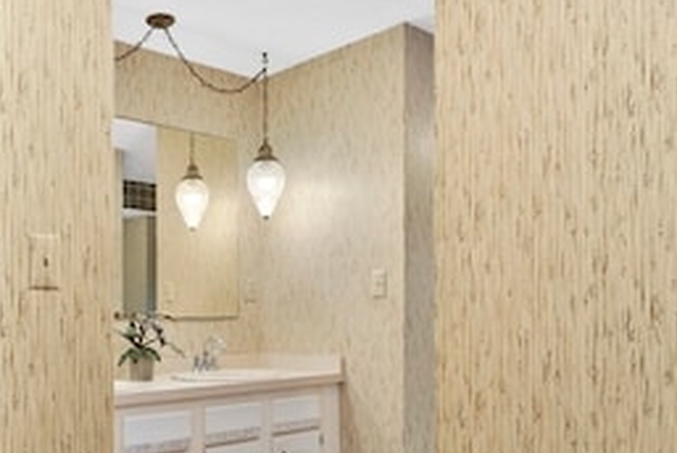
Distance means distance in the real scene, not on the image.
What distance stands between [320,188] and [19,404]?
255 centimetres

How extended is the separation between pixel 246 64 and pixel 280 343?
4.79 feet

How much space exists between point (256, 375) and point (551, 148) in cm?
205

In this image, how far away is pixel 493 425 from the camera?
191 cm

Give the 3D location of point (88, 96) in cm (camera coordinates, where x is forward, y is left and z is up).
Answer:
(171, 59, 30)

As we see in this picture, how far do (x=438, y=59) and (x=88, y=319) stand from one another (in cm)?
114

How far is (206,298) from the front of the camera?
3.76 metres

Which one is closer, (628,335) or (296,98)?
(628,335)

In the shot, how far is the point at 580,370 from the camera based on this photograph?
179 centimetres

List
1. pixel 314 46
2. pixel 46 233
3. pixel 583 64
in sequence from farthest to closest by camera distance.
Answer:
pixel 314 46, pixel 583 64, pixel 46 233

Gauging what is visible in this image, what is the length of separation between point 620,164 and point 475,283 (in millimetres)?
420

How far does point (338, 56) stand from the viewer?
12.8 feet

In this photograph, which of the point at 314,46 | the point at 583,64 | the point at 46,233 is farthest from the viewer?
the point at 314,46

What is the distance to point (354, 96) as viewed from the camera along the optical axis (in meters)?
3.82

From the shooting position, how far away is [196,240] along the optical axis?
375 centimetres

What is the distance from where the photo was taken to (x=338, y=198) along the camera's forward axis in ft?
12.5

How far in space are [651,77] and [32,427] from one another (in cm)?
151

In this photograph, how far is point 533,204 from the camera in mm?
1915

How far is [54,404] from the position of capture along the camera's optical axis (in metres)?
1.55

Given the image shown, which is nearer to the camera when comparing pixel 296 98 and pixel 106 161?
pixel 106 161

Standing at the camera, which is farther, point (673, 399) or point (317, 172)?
point (317, 172)

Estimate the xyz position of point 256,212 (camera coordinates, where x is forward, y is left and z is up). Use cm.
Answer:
(410, 47, 7)

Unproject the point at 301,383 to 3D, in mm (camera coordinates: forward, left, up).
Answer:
(3511, 185, -753)
